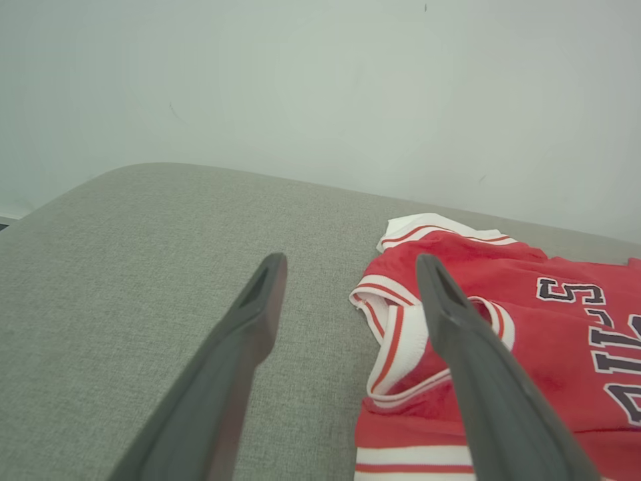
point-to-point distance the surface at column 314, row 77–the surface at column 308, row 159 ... 13.9 cm
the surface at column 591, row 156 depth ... 56.1 cm
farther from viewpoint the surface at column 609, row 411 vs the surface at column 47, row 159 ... the surface at column 47, row 159
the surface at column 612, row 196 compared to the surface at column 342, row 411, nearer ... the surface at column 342, row 411
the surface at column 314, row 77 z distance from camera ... 55.5 cm
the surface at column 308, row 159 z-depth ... 62.2 cm
